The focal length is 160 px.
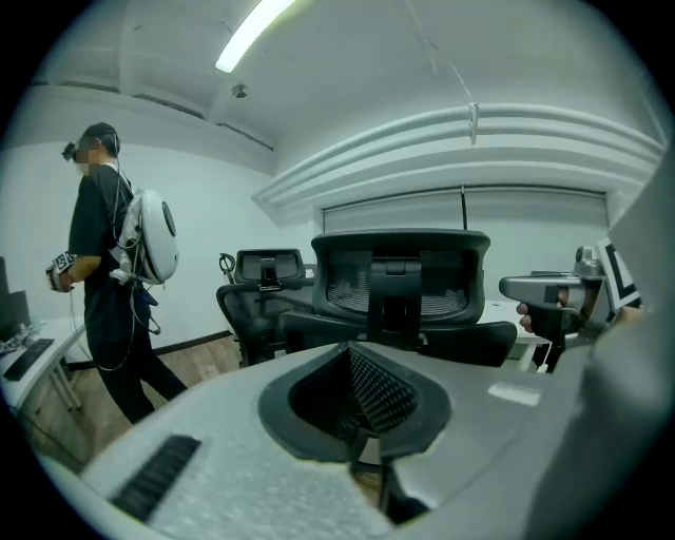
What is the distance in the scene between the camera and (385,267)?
0.183m

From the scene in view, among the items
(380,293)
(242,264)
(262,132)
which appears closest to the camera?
(380,293)

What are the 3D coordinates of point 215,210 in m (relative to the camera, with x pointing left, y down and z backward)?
(1.581, -0.744, -1.655)

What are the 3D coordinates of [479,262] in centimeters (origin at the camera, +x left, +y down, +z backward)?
(-22.6, -1.1, -21.0)

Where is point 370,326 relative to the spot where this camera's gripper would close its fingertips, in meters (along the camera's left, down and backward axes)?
(-0.031, 0.020, -0.082)

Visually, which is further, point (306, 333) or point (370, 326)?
point (306, 333)

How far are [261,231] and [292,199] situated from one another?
0.664 m

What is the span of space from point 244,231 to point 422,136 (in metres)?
2.279

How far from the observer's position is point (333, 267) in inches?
10.72

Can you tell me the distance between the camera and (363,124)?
1463mm

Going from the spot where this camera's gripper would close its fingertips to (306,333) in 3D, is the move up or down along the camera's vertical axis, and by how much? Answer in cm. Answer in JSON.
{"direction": "down", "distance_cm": 8.2}

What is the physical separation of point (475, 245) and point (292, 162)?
261.4 centimetres

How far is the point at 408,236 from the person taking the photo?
17.6 cm

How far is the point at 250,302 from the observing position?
2.205ft

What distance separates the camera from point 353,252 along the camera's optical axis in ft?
0.800

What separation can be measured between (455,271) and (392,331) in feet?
0.493

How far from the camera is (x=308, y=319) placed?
0.974 feet

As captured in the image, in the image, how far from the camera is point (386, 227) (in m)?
1.698

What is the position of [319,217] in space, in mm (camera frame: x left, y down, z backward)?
(286, -696, -2095)

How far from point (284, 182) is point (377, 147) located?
1187 mm

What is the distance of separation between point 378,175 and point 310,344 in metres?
1.695

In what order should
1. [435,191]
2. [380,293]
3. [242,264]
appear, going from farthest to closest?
[435,191] → [242,264] → [380,293]

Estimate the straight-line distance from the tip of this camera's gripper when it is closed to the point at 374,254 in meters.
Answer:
0.120

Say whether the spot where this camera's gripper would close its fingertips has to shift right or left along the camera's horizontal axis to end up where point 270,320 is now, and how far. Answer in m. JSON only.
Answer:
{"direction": "left", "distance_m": 0.351}

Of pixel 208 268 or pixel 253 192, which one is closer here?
pixel 208 268

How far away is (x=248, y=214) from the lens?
202.3 cm

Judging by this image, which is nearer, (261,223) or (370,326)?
(370,326)
